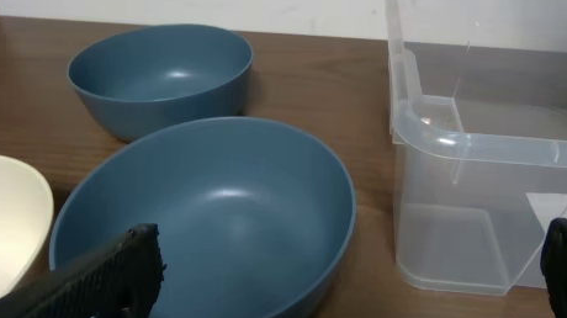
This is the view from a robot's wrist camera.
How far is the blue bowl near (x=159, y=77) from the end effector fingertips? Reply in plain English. Straight-line range from the fingertips to the blue bowl near (x=159, y=77): 428mm.
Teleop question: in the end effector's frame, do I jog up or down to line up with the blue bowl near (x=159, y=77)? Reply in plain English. To aim directly at the blue bowl near (x=159, y=77), the end effector must shift, in its own frame, down.
